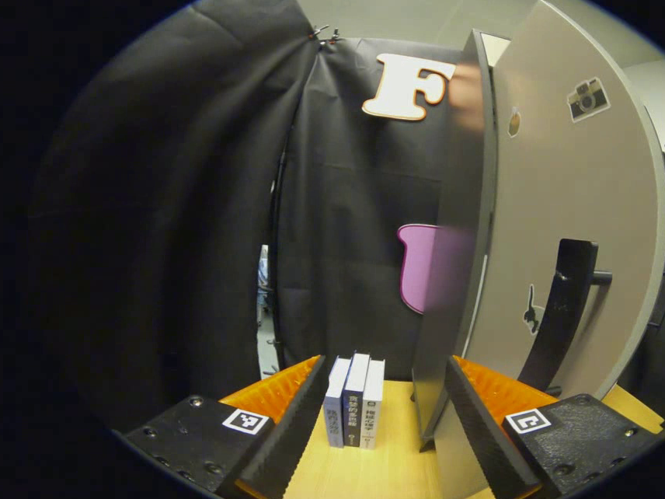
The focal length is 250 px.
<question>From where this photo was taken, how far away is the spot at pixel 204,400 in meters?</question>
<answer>Approx. 0.076 m.</answer>
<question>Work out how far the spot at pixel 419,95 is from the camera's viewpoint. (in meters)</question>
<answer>Approx. 0.562 m.</answer>
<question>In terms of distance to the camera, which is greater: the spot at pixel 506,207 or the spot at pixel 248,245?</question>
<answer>The spot at pixel 248,245.</answer>
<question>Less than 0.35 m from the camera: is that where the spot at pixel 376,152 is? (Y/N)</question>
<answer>N.</answer>
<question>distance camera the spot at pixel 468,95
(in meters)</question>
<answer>Approx. 0.330 m.</answer>
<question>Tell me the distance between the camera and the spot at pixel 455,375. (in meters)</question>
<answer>Approx. 0.108 m.</answer>
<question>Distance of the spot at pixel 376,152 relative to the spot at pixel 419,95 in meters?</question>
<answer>Approx. 0.250 m.</answer>
